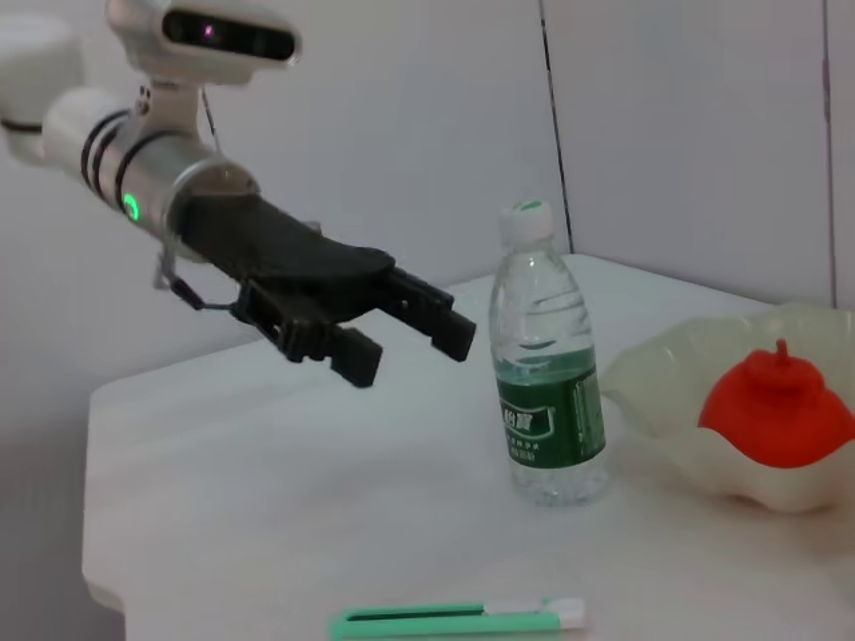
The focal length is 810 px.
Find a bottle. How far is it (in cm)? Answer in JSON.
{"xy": [541, 339], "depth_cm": 44.5}
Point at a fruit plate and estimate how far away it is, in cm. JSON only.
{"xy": [660, 381], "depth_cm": 53.4}
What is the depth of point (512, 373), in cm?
45.7
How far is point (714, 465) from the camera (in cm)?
41.6
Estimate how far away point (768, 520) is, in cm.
42.8
